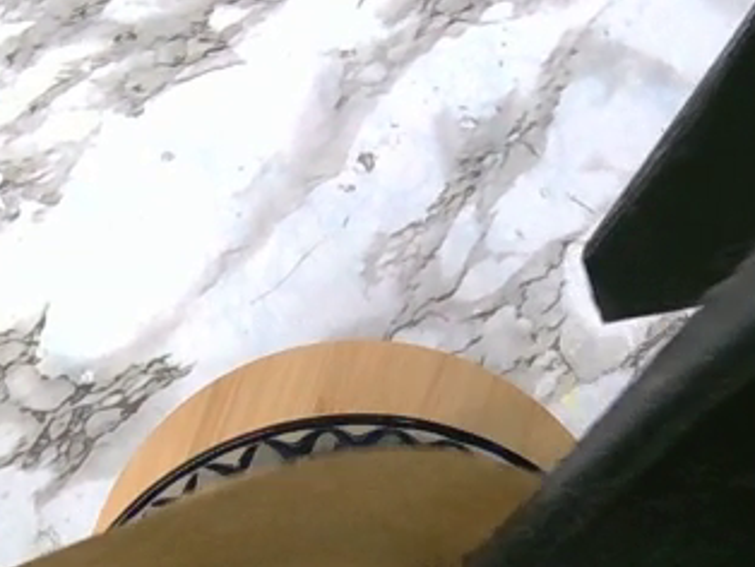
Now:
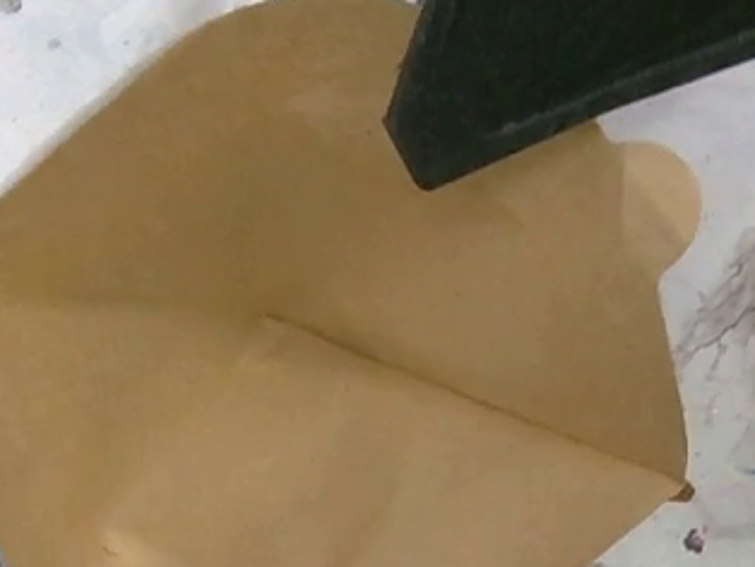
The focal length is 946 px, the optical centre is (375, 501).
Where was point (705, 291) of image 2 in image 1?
out of view
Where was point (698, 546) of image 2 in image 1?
out of view
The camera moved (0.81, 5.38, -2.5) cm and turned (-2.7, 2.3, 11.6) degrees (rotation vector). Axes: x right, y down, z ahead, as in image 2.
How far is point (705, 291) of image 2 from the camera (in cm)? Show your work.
Same point in image 1: out of view, so can't triangulate
Estimated depth ≈ 37.9 cm
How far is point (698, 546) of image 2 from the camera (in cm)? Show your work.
Same point in image 1: out of view, so can't triangulate
Estimated depth ≈ 37.5 cm
